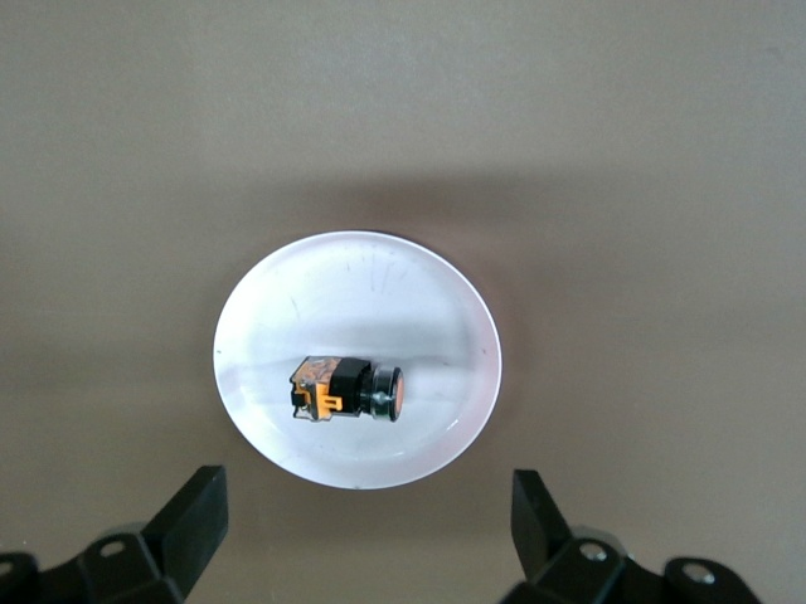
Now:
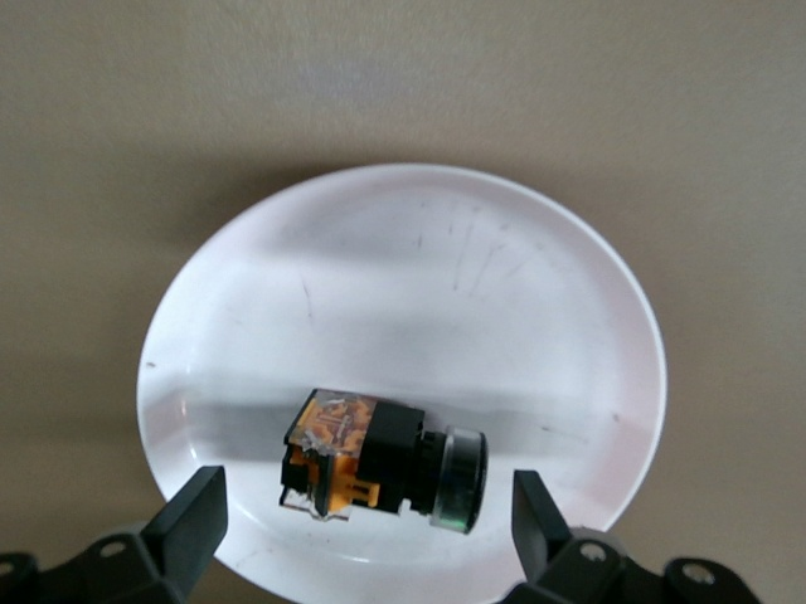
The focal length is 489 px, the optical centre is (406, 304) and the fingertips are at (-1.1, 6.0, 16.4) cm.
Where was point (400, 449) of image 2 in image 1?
[349, 378]
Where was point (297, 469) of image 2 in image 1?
[299, 396]
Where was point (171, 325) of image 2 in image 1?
[226, 332]
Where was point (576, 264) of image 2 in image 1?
[435, 267]
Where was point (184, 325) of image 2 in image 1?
[233, 330]
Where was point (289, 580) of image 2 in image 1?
[310, 470]
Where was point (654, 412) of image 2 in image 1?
[496, 346]
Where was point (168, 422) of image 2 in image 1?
[232, 384]
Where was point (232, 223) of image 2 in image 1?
[248, 274]
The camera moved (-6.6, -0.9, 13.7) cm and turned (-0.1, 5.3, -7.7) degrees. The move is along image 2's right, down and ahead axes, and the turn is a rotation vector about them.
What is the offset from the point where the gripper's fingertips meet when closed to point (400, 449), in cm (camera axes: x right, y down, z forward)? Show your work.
Same point in image 1: (349, 378)
Lens distortion: small
With the camera's turn undone = (349, 378) rotated by (0.1, -5.3, 7.7) degrees = (293, 367)
Disparity in x = 293 - 400 = -107 px
Pixels from centre = 293 - 406 = -113 px
Depth = (focal length × move right - pixels from centre × move ahead) / disparity = (489 × (-6.6) - (-113) × 13.7) / (-107) = (-3227.4 - (-1548.1)) / (-107) = -1679.3 / (-107) = 15.7 cm
Right of the camera = (x - centre x) × depth / focal length = (400 - 406) × 15.7 / 489 = -0.2 cm
Down from the camera = (y - centre y) × depth / focal length = (449 - 304) × 15.7 / 489 = 4.7 cm
From the fingertips = (right, down, depth) - fingertips = (-0.2, 4.7, 15.7) - (-1.1, 6.0, 16.4) = (0.9, -1.3, -0.7) cm
Would closing now pinch that exact spot? maybe
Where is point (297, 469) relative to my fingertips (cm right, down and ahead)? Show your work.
Same point in image 1: (299, 396)
Lens distortion: small
With the camera's turn undone = (299, 396) rotated by (0.1, -5.3, 7.7) degrees = (239, 379)
Disparity in y = 379 - 469 = -90 px
Pixels from centre = 379 - 304 = 75 px
Depth = (focal length × move down - pixels from centre × move ahead) / disparity = (489 × (-0.9) - 75 × 13.7) / (-90) = (-440.1 - 1027.5) / (-90) = -1467.6 / (-90) = 16.3 cm
Right of the camera = (x - centre x) × depth / focal length = (297 - 406) × 16.3 / 489 = -3.6 cm
Down from the camera = (y - centre y) × depth / focal length = (469 - 304) × 16.3 / 489 = 5.5 cm
From the fingertips = (right, down, depth) - fingertips = (-3.6, 5.5, 16.3) - (-1.1, 6.0, 16.4) = (-2.5, -0.5, -0.1) cm
Would closing now pinch that exact spot? maybe
